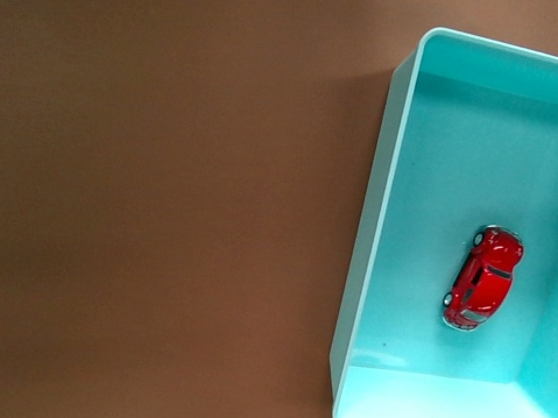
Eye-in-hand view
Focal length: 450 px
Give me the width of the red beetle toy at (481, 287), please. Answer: 4.9 cm
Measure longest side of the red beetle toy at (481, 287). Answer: 11.1 cm
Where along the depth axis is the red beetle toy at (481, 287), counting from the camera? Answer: 43.7 cm
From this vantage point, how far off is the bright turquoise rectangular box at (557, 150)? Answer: 43.9 cm
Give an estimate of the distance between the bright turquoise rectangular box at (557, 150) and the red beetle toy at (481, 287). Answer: 15.4 cm
